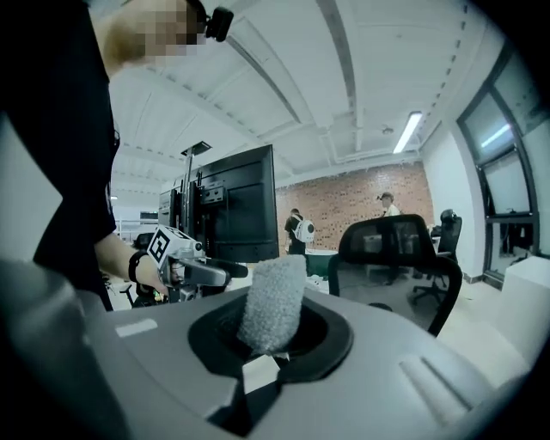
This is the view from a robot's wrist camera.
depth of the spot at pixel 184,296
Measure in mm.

Approx. 191 millimetres

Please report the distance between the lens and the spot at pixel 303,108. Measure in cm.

Approx. 132.7 centimetres

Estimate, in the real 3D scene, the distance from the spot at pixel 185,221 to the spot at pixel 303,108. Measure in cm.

Approx. 180.4 centimetres

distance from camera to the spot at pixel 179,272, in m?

Approx. 0.181 metres

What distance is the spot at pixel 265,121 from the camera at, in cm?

Approx. 183.7 centimetres

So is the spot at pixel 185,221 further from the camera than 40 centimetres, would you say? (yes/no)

Yes

